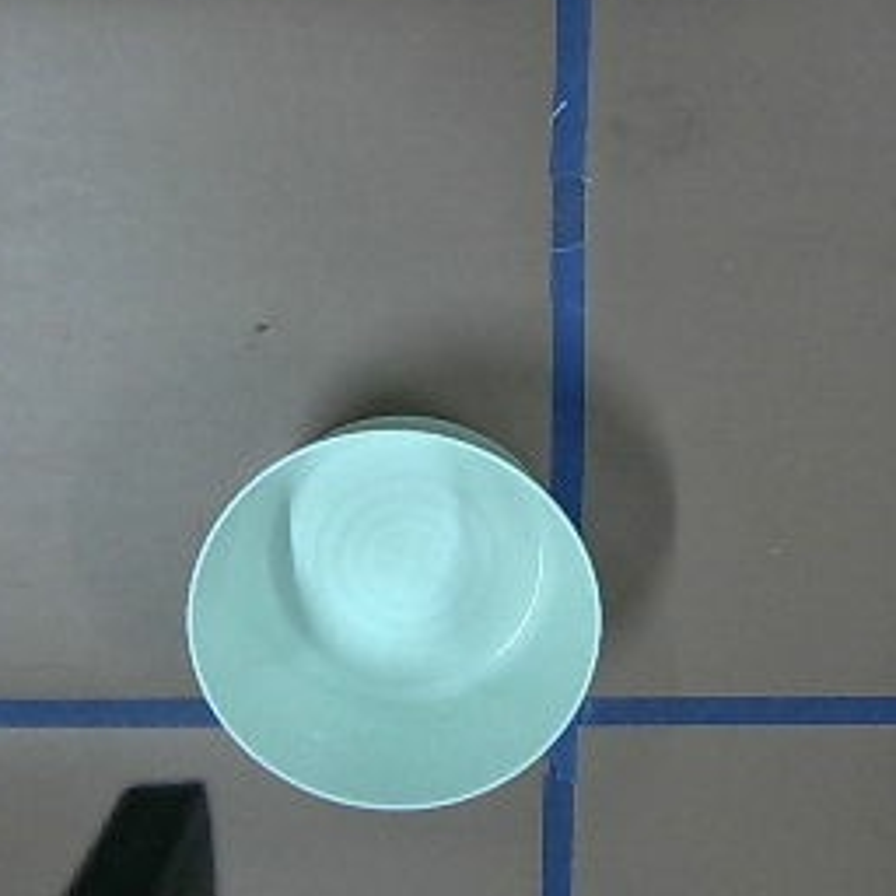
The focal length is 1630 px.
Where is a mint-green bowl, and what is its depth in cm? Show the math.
Position in the image: (397, 600)
Opposite edges: (213, 709), (573, 529)
Size in the image = sqrt((573 - 213)^2 + (709 - 529)^2) = 402 px
Actual size: about 11.9 cm
Distance from the camera = focal length * actual size / size in the image = 1630 * 11.9 / 402 = 48.3 cm
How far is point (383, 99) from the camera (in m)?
0.48
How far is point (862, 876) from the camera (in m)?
0.55
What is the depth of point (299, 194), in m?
0.49
